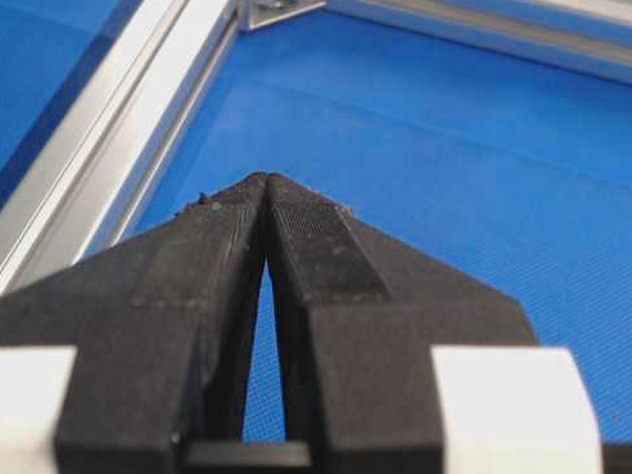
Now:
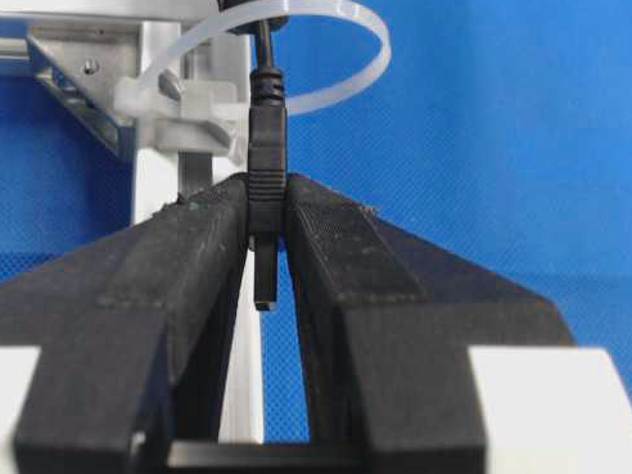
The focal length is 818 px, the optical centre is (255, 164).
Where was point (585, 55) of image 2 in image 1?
out of view
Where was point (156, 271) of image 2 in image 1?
on the gripper
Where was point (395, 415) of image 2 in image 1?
on the gripper
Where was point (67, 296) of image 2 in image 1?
on the gripper
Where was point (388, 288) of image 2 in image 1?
on the gripper
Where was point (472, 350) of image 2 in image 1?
on the gripper
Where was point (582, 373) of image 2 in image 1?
on the gripper
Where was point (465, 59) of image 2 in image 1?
out of view
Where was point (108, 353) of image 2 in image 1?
on the gripper
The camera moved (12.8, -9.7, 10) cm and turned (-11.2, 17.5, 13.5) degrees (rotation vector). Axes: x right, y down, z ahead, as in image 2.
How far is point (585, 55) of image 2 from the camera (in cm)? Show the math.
Same point in image 1: out of view, so can't triangulate
Depth ≈ 26.1 cm
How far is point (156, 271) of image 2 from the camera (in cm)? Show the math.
Same point in image 1: it moves with the camera, so can't triangulate
Depth ≈ 8.8 cm
